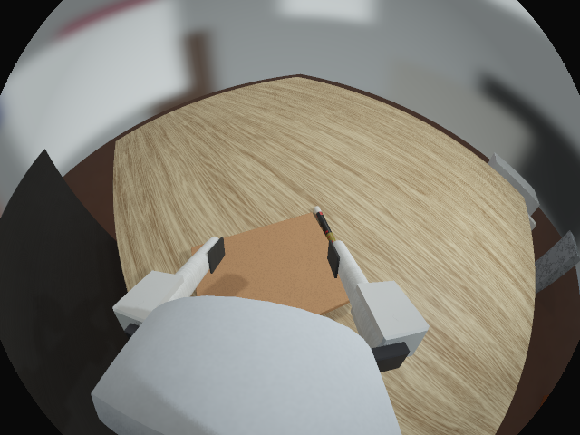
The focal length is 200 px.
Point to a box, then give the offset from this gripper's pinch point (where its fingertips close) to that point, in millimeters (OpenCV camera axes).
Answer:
(278, 267), offset (-2, 35, 74)

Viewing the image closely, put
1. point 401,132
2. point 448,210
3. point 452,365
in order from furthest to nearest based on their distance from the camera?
point 401,132, point 448,210, point 452,365

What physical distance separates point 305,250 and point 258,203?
0.13 meters

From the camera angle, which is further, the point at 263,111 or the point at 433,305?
the point at 263,111

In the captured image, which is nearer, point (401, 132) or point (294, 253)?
point (294, 253)

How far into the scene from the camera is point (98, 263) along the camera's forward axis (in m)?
0.52

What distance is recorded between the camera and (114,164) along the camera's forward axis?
0.43m

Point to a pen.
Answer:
(324,224)

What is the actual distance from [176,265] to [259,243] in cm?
13.1

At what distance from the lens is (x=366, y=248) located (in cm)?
26.5

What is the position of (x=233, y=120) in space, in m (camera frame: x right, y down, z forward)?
(-0.175, -0.298, 0.537)

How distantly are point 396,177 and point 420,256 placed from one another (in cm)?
19.1

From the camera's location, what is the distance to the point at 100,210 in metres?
1.39

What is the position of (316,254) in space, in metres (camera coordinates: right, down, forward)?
(0.032, 0.044, 0.232)

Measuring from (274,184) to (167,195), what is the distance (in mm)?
215

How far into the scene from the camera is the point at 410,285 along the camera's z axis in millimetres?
226

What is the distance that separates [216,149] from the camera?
42.8 cm

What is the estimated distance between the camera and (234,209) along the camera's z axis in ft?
1.01

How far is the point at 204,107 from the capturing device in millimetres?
654
